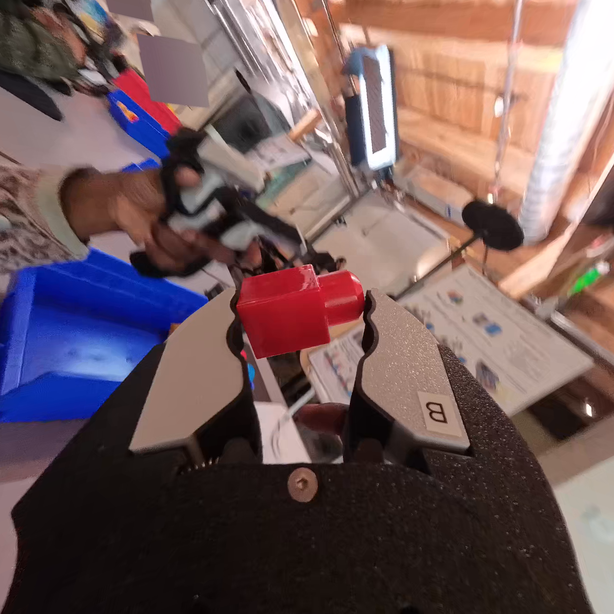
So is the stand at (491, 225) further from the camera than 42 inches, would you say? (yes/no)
Yes.

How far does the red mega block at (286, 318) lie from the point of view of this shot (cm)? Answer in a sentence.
In camera coordinates, the red mega block at (286, 318) has a depth of 11.6 centimeters.

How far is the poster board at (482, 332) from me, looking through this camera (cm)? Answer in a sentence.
In camera coordinates, the poster board at (482, 332) has a depth of 51.4 centimeters.

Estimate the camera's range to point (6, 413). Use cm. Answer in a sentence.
In camera coordinates, point (6, 413) has a depth of 24.2 centimeters.

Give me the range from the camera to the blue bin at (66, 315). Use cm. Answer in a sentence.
The camera sees the blue bin at (66, 315) at a depth of 37.3 centimeters.

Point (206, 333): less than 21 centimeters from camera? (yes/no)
Yes.

